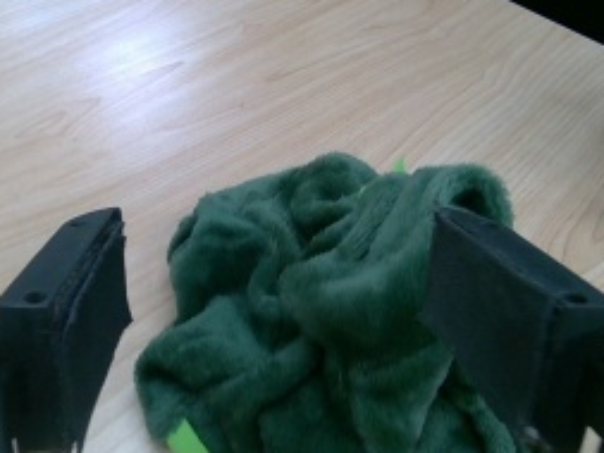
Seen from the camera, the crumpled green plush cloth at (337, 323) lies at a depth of 173 mm.
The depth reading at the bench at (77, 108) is 317 mm.
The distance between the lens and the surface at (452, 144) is 363 mm.
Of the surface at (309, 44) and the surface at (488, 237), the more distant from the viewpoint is the surface at (309, 44).
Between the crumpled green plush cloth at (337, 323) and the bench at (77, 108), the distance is 239 mm.
